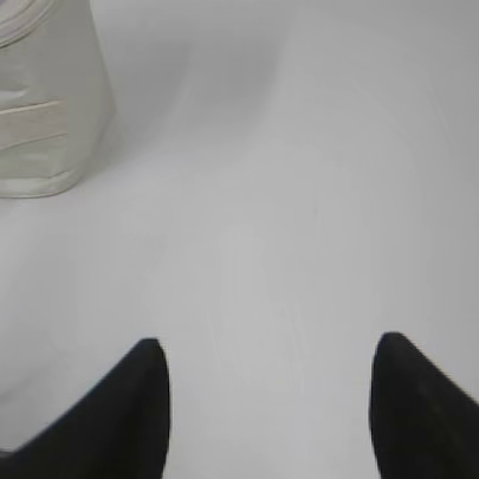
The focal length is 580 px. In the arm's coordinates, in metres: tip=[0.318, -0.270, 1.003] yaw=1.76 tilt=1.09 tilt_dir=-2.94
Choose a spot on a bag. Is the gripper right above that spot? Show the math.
Bag: at (6, 107)
Spot straight below the gripper: below the image
Offset right in the image ≈ -0.159 m
Offset up in the image ≈ 0.243 m
Image right, in the arm's axes = (cos(yaw), sin(yaw)) = (cos(1.76), sin(1.76)) = (-0.188, 0.982)
Image up, in the arm's axes = (-sin(yaw), cos(yaw)) = (-0.982, -0.188)
Move = offset right × image right + offset up × image up = -0.159 × (-0.188, 0.982) + 0.243 × (-0.982, -0.188) = (-0.209, -0.202) m
Target = tip + move = (0.318, -0.270) + (-0.209, -0.202) = (0.109, -0.472) m
Length of the move = √((-0.209)² + (-0.202)²) = 0.291 m
Lined up (within 0.02 m)? 0.291 ≥ 0.02, so no
